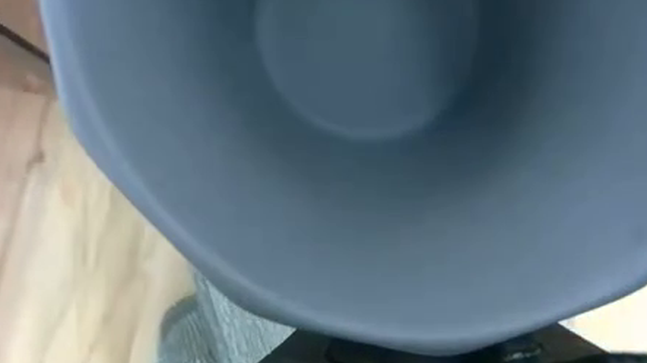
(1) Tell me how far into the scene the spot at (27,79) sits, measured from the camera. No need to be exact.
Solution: Its depth is about 20 centimetres.
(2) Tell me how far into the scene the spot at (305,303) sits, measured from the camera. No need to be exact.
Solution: Its depth is about 6 centimetres.
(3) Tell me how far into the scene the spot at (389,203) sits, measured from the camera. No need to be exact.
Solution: Its depth is about 10 centimetres.
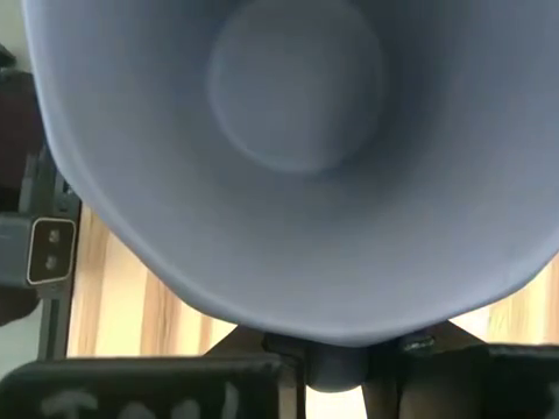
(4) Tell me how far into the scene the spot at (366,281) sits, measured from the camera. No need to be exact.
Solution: Its depth is about 7 centimetres.
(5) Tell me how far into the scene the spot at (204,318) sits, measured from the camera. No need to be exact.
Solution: Its depth is about 29 centimetres.
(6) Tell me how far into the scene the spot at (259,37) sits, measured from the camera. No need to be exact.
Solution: Its depth is about 14 centimetres.
